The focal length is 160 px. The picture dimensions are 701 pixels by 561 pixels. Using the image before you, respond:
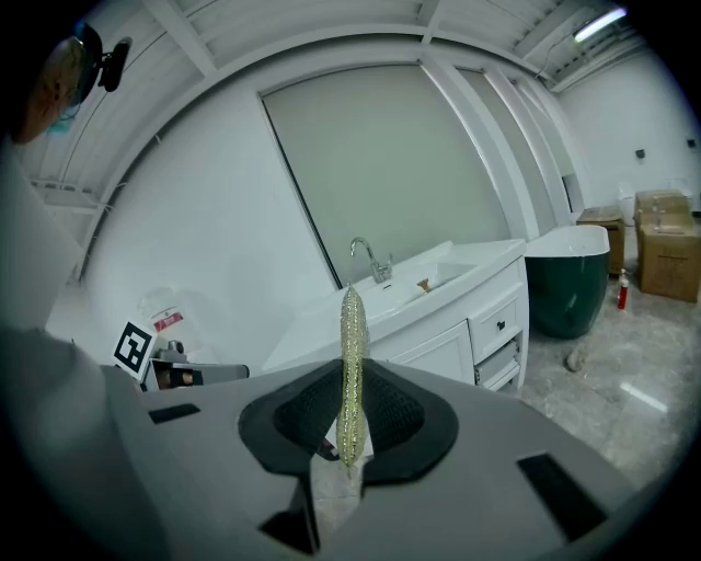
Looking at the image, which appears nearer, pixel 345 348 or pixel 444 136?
pixel 345 348

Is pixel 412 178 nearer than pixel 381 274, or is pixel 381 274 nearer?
pixel 381 274

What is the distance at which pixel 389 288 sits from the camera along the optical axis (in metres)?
0.83

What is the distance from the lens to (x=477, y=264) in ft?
1.80

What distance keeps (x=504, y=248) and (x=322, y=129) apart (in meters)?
1.33

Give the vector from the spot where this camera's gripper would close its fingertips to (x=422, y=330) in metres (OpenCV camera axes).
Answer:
(0.219, 0.100, 0.361)

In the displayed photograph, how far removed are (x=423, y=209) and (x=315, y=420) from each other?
1.25 metres

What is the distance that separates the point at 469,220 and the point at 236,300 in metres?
1.75

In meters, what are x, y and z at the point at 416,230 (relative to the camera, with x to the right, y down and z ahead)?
(0.443, -0.340, 1.071)

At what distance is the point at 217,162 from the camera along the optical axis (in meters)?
0.78

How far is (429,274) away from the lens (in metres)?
0.83

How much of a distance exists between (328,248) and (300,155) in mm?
701

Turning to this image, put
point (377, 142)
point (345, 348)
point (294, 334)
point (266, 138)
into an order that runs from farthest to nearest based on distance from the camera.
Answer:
point (377, 142)
point (266, 138)
point (294, 334)
point (345, 348)

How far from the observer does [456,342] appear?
48.2 centimetres

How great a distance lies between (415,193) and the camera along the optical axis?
3.416 ft

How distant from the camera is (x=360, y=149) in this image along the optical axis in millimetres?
982

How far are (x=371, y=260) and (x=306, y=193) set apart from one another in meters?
0.64

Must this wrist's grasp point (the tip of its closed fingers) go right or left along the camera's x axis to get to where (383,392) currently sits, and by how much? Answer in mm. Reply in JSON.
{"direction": "right", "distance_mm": 24}

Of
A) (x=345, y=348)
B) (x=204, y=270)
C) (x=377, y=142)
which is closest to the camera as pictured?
(x=345, y=348)

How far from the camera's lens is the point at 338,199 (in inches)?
40.09

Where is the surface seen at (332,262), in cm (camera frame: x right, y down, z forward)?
(-13.0, -11.4, 106.1)

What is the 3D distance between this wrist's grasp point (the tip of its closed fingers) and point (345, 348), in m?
0.006

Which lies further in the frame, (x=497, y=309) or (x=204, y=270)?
(x=204, y=270)

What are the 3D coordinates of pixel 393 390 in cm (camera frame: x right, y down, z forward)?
(2.0, 5.5, 7.2)

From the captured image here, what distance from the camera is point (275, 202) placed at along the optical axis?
2.769 feet

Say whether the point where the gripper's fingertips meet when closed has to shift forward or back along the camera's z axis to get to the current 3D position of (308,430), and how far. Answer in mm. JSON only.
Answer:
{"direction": "back", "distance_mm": 39}

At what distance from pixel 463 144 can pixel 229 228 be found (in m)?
1.90
